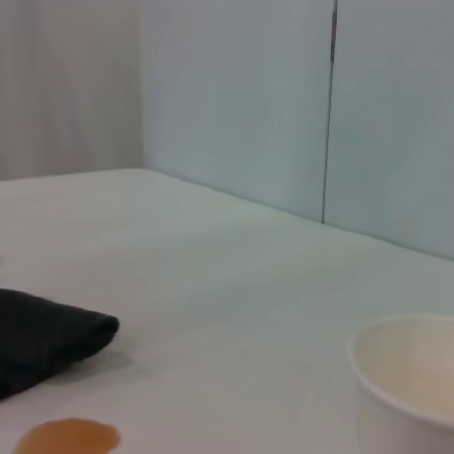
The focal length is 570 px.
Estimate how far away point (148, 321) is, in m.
0.39
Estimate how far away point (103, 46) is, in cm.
115.0
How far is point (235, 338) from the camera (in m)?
0.38
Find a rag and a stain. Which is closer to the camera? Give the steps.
Rag: at (44, 341), depth ~ 30.6 cm
Stain: at (68, 438), depth ~ 27.0 cm
Compare the depths: 27.0 < 30.6
Closer: stain
